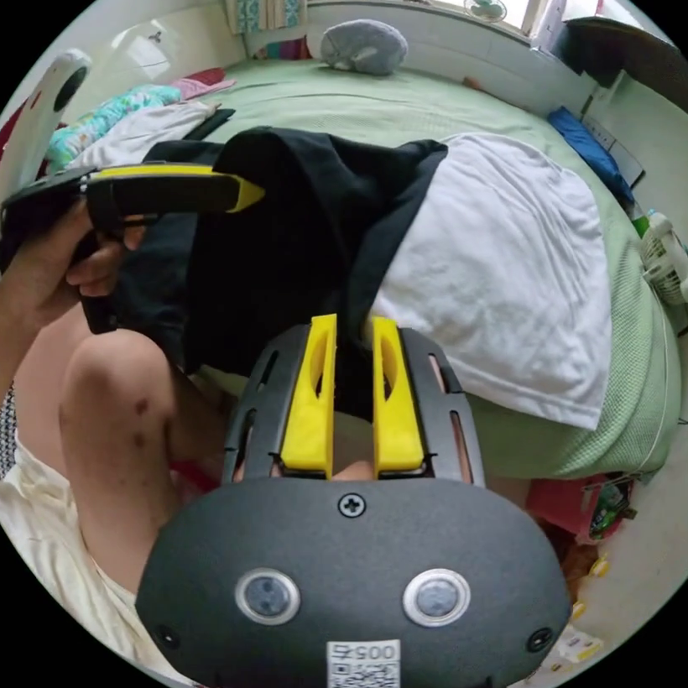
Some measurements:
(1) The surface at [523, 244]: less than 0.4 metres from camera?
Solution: yes
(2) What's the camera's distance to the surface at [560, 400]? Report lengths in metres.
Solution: 0.183
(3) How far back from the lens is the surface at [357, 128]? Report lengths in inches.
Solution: 14.9
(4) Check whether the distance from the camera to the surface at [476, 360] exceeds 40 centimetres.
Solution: no
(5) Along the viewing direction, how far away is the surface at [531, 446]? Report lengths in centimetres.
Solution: 22.0
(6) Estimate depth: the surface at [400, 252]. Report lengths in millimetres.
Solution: 203
